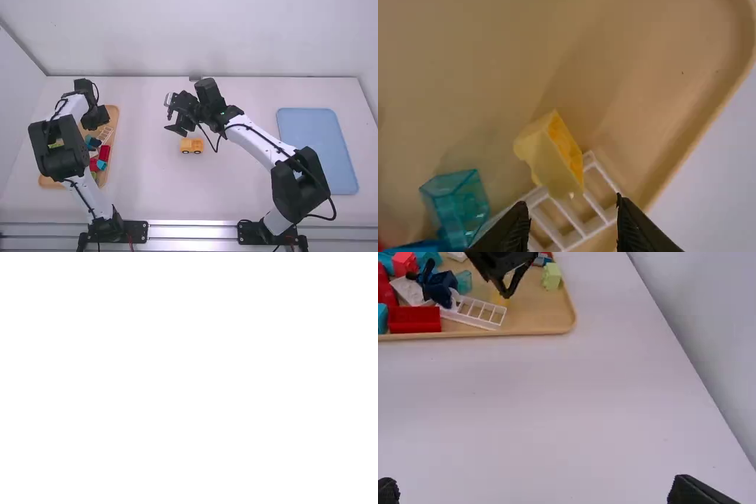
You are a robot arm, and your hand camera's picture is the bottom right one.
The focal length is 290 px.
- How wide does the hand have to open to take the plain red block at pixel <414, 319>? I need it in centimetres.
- 3.5 centimetres
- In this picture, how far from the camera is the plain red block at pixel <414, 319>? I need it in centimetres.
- 36.8 centimetres
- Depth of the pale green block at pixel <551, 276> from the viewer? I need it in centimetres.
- 46.2 centimetres
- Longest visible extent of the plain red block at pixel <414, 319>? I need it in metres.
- 0.065 metres
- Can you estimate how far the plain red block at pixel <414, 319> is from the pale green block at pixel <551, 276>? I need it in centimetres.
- 22.7 centimetres
